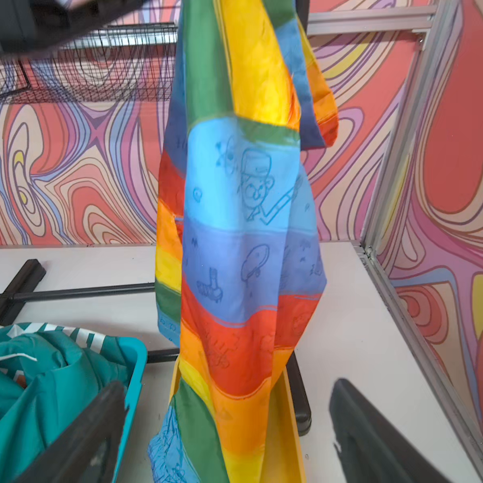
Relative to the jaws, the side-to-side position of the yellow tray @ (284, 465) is 74 millimeters to the right.
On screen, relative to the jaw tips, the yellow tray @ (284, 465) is lower.
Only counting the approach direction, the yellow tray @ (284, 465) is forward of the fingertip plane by 132 millimeters.
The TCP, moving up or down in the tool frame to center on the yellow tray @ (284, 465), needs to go 314 millimeters down.
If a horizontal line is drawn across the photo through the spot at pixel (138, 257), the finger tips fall below it.
